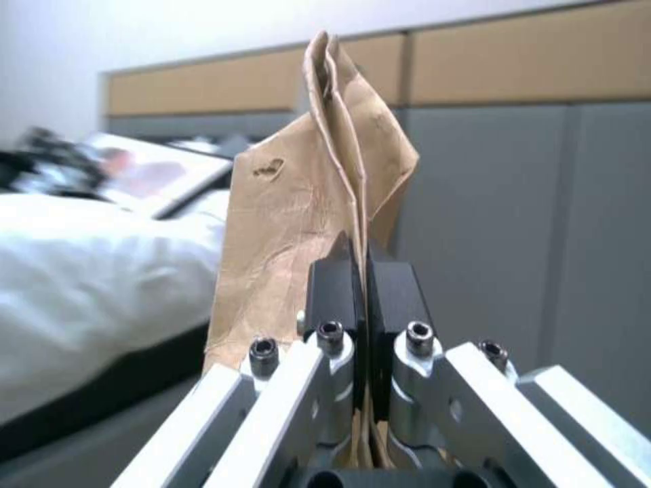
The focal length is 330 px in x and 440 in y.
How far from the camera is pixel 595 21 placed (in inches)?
30.79

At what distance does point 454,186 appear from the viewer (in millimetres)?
1129

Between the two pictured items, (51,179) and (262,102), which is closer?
(51,179)

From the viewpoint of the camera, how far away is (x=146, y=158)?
1.220 m

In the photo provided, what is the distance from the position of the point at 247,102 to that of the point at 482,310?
1104 millimetres

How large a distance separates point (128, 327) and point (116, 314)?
0.038 metres

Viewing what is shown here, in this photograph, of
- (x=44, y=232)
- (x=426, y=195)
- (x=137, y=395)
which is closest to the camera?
(x=44, y=232)

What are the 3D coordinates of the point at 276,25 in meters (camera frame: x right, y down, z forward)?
(-0.205, -0.688, 1.360)

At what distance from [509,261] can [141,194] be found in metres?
1.186

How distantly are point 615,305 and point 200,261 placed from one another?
1157 millimetres

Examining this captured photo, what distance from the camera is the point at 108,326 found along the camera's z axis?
2.118 ft

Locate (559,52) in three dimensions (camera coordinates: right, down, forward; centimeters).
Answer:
(59.1, -36.7, 82.2)

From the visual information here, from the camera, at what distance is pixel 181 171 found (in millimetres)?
1086

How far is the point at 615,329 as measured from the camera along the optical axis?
93.8 cm

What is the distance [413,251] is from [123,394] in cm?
96.7

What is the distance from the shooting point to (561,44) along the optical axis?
2.688 ft

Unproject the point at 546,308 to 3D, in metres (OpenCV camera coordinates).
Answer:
(0.698, 0.148, 1.029)

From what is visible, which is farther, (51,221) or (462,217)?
(462,217)

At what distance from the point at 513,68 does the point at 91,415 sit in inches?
47.64

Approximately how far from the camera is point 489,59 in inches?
35.74

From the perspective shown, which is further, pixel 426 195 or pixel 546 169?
pixel 426 195

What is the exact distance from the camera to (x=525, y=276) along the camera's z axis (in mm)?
1056

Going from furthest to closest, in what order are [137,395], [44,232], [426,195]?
[426,195]
[137,395]
[44,232]
